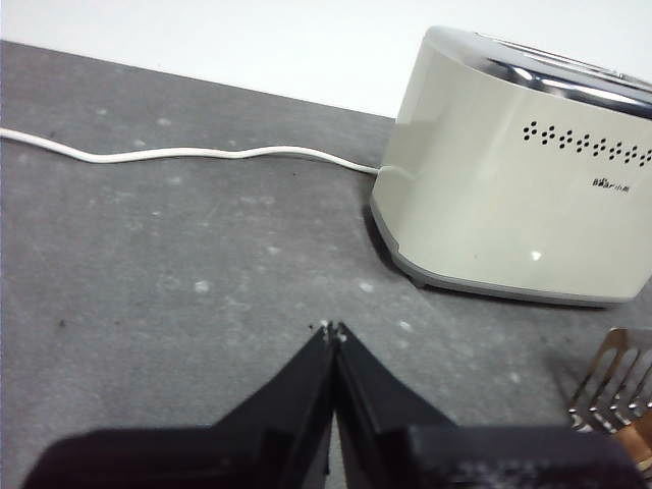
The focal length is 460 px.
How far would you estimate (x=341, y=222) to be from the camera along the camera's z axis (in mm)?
433

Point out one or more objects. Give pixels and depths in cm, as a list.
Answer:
- rack (611, 381): 34.3 cm
- toaster (509, 193): 31.8 cm

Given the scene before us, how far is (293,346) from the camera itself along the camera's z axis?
28.6 cm

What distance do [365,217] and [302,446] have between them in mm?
378

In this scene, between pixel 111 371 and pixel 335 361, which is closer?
pixel 335 361

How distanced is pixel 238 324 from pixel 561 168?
23.6 cm

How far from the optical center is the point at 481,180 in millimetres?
314

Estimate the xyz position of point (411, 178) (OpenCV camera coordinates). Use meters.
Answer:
(0.060, -0.052, 0.360)

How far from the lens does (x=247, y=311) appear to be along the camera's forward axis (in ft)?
0.989

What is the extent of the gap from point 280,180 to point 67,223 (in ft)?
0.663

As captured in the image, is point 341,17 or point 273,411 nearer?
point 273,411

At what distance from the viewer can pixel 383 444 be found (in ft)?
0.227

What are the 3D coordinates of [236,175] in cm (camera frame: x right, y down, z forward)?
(-9.5, -6.8, 45.5)

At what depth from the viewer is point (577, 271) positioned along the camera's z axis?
1.211 ft

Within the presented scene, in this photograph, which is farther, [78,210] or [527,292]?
[527,292]

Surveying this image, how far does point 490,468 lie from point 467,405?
0.250 meters

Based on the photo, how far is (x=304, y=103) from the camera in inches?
27.85

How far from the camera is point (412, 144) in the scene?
0.363 m
